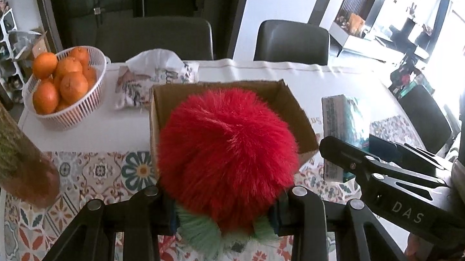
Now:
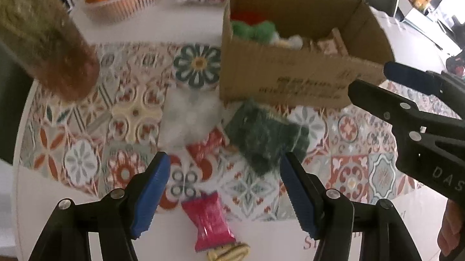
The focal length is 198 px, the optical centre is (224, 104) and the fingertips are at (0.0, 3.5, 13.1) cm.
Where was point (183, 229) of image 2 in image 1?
out of view
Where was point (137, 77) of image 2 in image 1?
[93, 187]
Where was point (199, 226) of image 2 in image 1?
out of view
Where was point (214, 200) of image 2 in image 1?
out of view
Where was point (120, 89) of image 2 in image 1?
[81, 198]
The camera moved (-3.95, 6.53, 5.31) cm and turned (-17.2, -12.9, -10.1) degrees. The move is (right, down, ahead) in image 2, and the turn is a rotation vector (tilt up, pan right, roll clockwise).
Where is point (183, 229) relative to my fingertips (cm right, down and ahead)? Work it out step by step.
In image 1: out of view, so can't triangulate
Estimated depth ≈ 23.4 cm
Right of the camera ≈ -5.9 cm
Down from the camera ≈ 17.5 cm
From the fingertips = (right, down, depth) − fingertips = (-5.9, 17.5, 23.4) − (0.0, 3.5, 13.1) = (-5.9, 14.0, 10.3) cm
Would closing now pinch that exact spot? no
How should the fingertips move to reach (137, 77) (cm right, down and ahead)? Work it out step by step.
In image 1: (93, 187)
Lens distortion: too large to triangulate
Estimated depth ≈ 31.9 cm
Right of the camera ≈ -15.3 cm
Down from the camera ≈ -4.8 cm
From the fingertips = (right, down, depth) − fingertips = (-15.3, -4.8, 31.9) − (0.0, 3.5, 13.1) = (-15.3, -8.3, 18.8) cm
Would closing now pinch that exact spot? no
